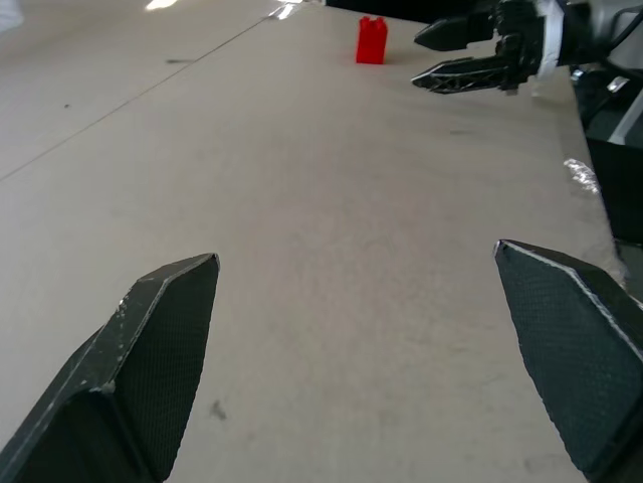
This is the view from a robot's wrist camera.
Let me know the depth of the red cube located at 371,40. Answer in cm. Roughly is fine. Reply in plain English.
From the lens, the red cube located at 371,40 is about 40 centimeters away.
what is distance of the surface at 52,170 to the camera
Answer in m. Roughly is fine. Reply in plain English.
The surface at 52,170 lies at roughly 0.26 meters from the camera.
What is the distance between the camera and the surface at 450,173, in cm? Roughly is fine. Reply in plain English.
The surface at 450,173 appears at a camera distance of 27 centimeters.
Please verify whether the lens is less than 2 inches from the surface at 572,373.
no
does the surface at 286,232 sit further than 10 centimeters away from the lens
yes
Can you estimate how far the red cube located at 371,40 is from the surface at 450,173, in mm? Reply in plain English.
The Euclidean distance from the surface at 450,173 to the red cube located at 371,40 measures 207 millimeters.
